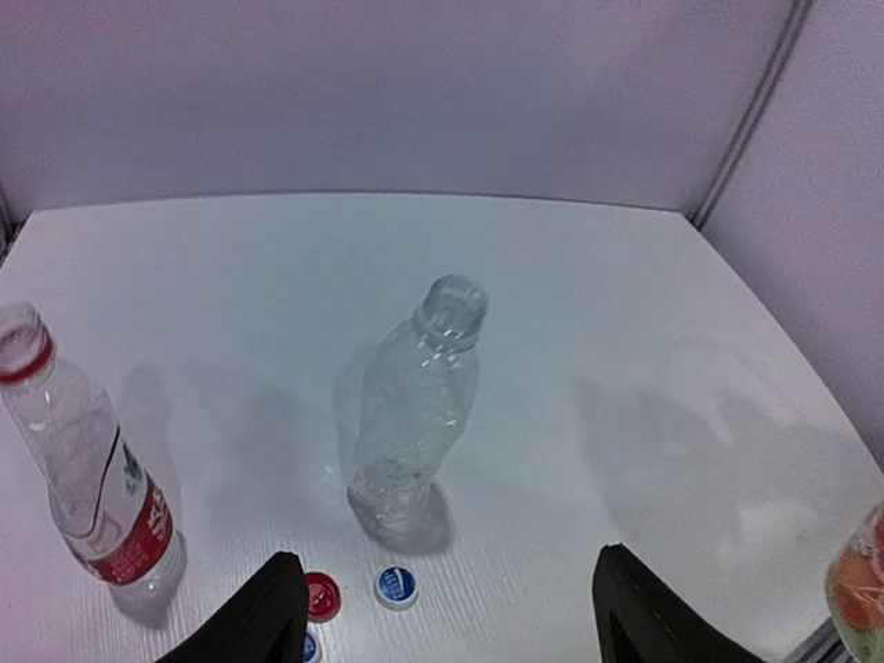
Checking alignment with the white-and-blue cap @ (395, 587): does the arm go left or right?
Left, no doubt.
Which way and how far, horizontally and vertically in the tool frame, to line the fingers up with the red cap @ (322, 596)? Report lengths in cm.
The alignment correction needed for the red cap @ (322, 596) in the end effector's frame is 7.4 cm left and 19.8 cm down.
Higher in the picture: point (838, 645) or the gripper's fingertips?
In the picture, the gripper's fingertips appear higher than point (838, 645).
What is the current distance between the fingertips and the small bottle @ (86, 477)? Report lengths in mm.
185 mm, roughly.
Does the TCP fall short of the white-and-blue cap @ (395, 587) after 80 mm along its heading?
Yes
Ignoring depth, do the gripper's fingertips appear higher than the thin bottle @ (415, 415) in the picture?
No.
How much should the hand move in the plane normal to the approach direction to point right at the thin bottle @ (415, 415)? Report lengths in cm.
Move the gripper 0.9 cm left and 5.9 cm down.
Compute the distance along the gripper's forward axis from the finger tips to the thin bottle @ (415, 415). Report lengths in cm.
The thin bottle @ (415, 415) is 13.5 cm ahead.
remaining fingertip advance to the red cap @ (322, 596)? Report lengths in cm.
Roughly 10.9 cm.
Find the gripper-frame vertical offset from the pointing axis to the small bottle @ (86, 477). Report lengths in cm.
It's 5.4 cm down in the gripper's frame.
